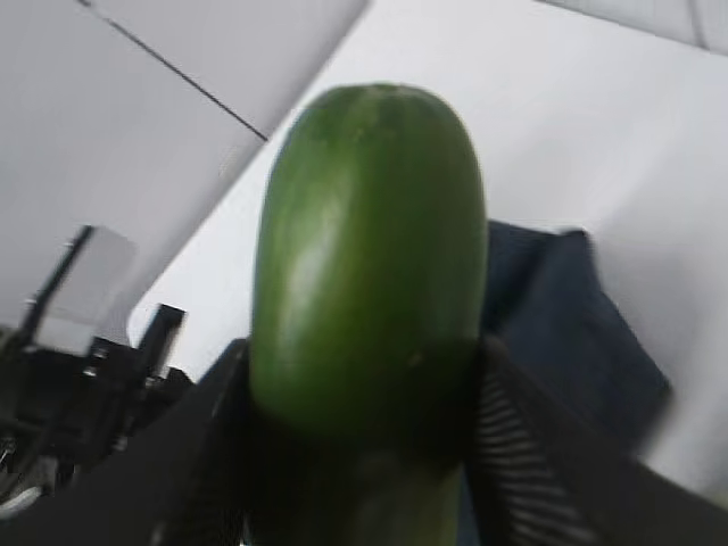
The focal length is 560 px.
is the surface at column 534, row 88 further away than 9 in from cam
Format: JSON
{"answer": true}
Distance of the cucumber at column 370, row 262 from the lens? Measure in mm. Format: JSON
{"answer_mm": 82}
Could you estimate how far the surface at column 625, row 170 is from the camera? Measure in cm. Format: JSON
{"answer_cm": 45.2}
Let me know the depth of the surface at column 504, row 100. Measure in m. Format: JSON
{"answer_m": 0.557}
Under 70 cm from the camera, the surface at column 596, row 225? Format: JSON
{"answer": true}
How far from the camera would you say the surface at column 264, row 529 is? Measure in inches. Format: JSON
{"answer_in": 3.9}
